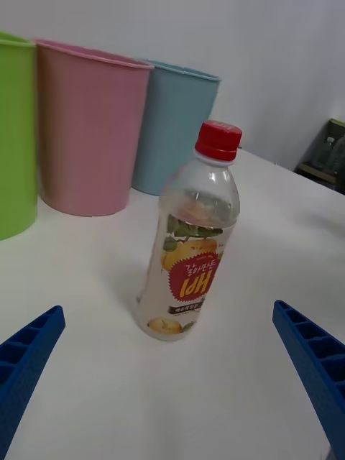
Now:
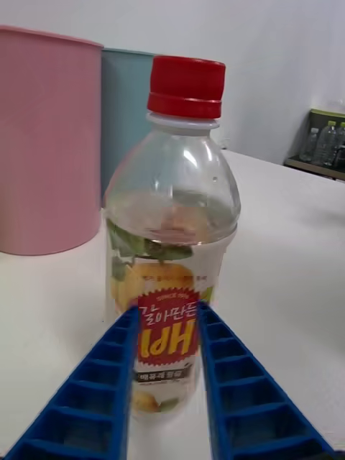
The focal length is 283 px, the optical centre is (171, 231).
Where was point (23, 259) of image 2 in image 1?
[72, 217]
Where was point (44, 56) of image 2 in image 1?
[113, 77]
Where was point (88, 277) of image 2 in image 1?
[118, 236]
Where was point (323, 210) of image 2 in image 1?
[311, 214]
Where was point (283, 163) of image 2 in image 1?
[295, 167]
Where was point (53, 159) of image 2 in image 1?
[106, 147]
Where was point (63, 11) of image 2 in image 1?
[120, 22]
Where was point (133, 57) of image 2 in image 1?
[172, 74]
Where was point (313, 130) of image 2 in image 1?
[328, 139]
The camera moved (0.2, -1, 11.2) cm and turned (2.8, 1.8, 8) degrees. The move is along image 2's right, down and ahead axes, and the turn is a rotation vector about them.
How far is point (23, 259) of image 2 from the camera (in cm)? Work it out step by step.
In image 1: (72, 217)
Lens distortion: small
Without the rotation = (72, 217) rotated by (-2.8, -1.8, -8) degrees = (62, 245)
Shift in x = 62 − 23 = 39 px
Pixels from centre = 62 − 171 = -109 px
Depth = (focal length × move right − pixels from centre × move ahead) / shift = (283 × 0.2 − (-109) × 11.2) / 39 = (56.6 − (-1220.8)) / 39 = 1277.4 / 39 = 32.8 cm
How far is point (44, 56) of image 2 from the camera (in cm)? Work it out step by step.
In image 1: (113, 77)
Lens distortion: small
Without the rotation = (113, 77) rotated by (-2.8, -1.8, -8) degrees = (86, 103)
Shift in y = 103 − 56 = 47 px
Pixels from centre = 103 − 231 = -128 px
Depth = (focal length × move down − pixels from centre × move ahead) / shift = (283 × (-1) − (-128) × 11.2) / 47 = (-283 − (-1433.6)) / 47 = 1150.6 / 47 = 24.5 cm
